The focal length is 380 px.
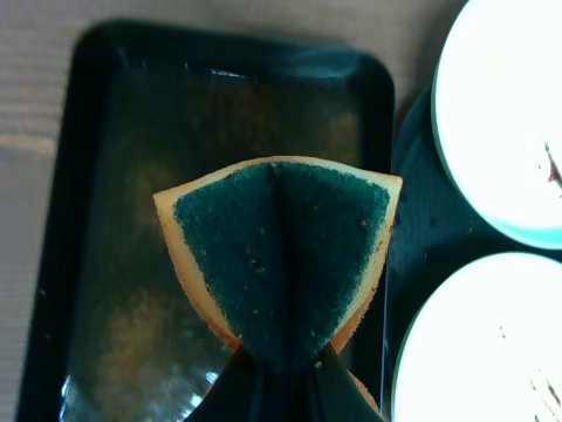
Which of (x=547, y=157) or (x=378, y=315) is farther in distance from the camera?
(x=547, y=157)

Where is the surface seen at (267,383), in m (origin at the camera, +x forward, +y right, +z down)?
(0.070, -0.002, 0.032)

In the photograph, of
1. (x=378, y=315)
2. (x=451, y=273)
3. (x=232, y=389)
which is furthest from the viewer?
(x=451, y=273)

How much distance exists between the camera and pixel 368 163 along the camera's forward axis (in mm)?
254

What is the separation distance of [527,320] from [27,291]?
1.053ft

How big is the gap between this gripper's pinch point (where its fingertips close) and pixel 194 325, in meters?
0.155

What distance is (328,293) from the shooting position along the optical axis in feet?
0.259

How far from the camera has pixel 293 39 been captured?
10.64 inches

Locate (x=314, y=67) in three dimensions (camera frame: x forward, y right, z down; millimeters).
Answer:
(250, 22, -95)

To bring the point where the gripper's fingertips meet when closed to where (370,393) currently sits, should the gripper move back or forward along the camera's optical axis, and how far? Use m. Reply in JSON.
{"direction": "forward", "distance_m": 0.125}

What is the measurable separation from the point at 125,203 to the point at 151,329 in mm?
80

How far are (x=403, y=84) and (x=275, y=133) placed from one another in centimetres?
10.2

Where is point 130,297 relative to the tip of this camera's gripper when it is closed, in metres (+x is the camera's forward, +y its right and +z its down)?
(0.139, -0.092, 0.019)

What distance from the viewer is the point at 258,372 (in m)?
0.070

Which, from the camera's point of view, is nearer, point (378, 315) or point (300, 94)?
point (378, 315)

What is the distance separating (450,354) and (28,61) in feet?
1.091

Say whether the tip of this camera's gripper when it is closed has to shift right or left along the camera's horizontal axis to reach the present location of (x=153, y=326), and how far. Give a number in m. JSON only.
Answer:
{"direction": "left", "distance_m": 0.078}

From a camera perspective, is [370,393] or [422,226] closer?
[370,393]

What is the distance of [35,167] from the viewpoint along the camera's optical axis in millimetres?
239

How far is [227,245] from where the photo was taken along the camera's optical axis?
8.3 cm

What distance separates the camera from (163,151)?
248 millimetres

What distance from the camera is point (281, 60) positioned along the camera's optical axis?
0.244 m

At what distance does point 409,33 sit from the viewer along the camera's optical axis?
0.922 ft

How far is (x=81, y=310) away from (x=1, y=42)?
18.1 centimetres

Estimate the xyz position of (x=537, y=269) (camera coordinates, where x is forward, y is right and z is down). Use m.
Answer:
(0.251, 0.172, 0.039)

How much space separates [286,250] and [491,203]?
223mm

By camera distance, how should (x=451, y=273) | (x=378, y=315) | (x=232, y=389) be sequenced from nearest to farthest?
1. (x=232, y=389)
2. (x=378, y=315)
3. (x=451, y=273)
